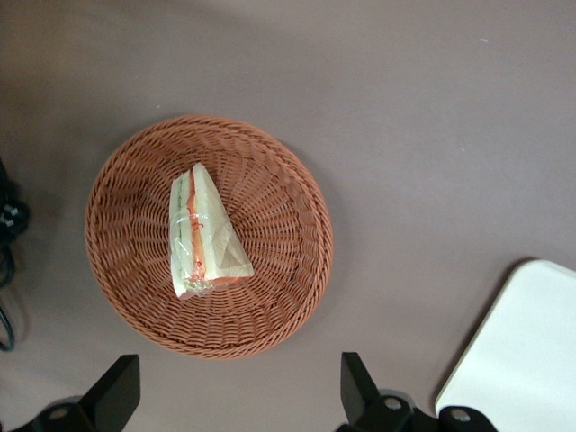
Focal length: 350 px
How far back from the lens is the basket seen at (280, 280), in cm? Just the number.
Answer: 45.0
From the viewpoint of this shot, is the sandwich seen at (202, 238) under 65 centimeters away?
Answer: Yes.
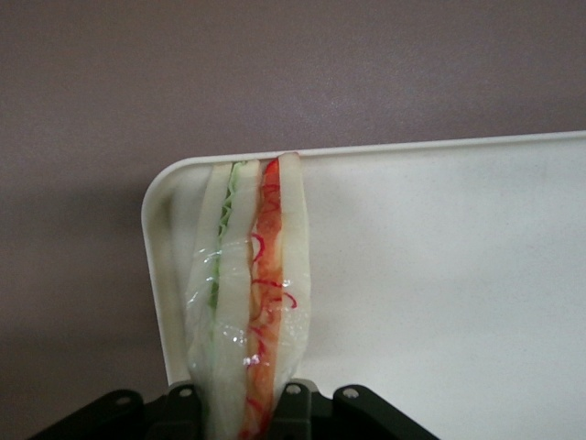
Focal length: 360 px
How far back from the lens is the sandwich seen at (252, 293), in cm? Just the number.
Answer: 12.8
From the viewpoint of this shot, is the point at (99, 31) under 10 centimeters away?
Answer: No.
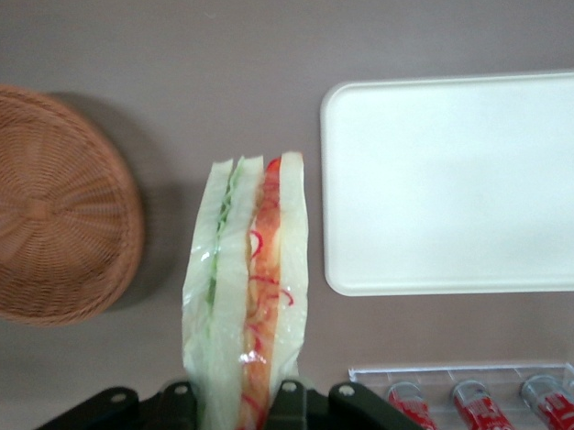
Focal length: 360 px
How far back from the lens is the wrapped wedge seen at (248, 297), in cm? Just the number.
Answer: 13.8
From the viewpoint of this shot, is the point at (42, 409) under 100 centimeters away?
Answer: Yes.
